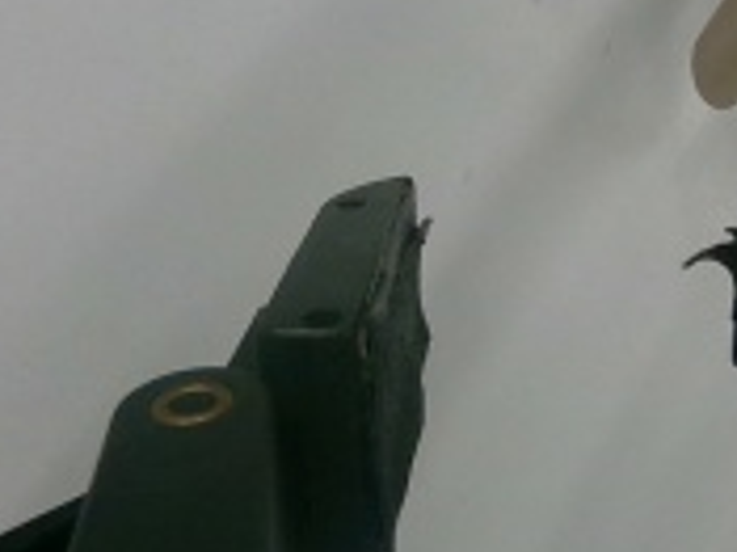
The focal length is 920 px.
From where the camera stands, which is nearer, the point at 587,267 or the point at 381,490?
the point at 381,490

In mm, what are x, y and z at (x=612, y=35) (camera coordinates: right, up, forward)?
(61, 60, 222)

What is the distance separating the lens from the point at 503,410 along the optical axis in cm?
19.1

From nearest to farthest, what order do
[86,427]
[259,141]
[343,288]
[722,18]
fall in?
[343,288]
[722,18]
[86,427]
[259,141]

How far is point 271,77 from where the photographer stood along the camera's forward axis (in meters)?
0.217

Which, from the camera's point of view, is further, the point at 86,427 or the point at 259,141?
the point at 259,141

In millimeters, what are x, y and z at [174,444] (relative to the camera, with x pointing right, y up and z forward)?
(-14, -13, 74)

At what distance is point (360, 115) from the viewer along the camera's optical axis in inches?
8.40

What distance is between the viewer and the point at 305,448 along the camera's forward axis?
0.267ft

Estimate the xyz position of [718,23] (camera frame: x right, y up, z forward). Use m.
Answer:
(0.067, 0.049, 0.166)

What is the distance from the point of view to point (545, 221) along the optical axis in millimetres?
205

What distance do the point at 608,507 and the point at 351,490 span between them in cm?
11.7

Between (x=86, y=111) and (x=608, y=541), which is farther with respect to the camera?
(x=86, y=111)

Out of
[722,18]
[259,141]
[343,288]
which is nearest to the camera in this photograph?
[343,288]

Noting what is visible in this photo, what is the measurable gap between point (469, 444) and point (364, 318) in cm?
11.2

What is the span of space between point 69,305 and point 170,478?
0.136 metres

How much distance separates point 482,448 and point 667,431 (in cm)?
4.0

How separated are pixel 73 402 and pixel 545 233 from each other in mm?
104

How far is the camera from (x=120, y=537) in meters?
0.065

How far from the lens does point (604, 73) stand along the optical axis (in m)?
0.218

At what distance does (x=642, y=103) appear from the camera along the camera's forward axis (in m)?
0.215

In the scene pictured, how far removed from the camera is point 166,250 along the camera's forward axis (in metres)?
0.202
